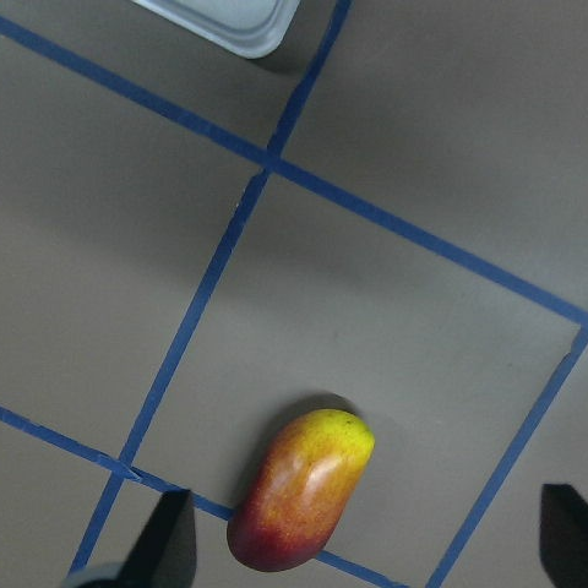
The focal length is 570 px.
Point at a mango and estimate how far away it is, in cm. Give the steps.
Location: (284, 521)
Opposite edges: (259, 469), (342, 512)
Size in the image = sqrt((342 - 259)^2 + (512 - 469)^2) = 93 px
Physical size: about 5.8 cm
Depth = focal length * physical size / size in the image = 570 * 5.8 / 93 = 35.5 cm
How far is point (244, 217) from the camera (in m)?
0.361
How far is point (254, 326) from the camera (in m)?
0.376
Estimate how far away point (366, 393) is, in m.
0.385
